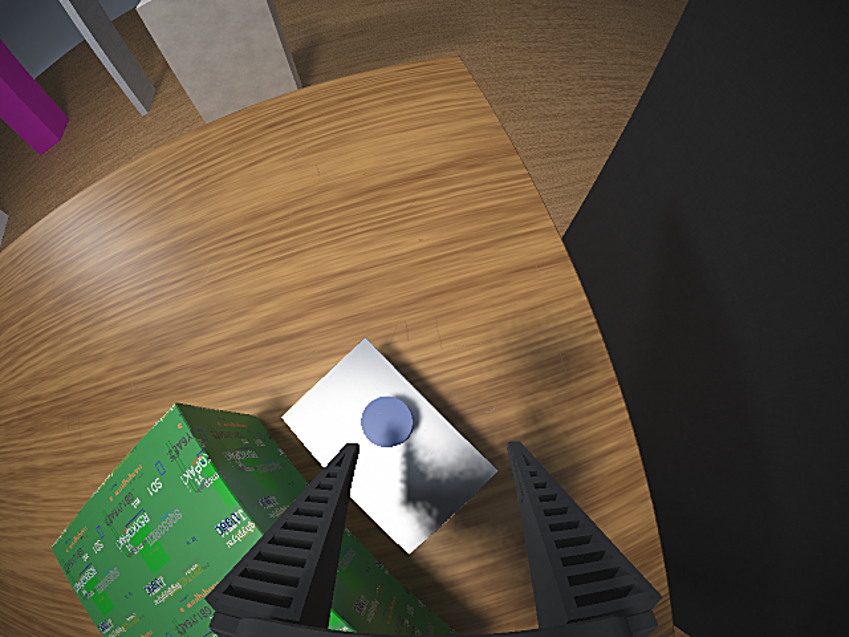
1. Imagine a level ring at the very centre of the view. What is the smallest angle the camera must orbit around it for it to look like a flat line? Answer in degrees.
73
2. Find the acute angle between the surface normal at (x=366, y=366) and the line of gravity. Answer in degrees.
0
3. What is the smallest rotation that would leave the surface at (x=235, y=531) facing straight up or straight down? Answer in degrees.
0
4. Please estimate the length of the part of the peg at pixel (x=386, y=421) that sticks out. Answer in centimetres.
1.8
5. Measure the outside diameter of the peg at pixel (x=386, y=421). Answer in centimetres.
2.8
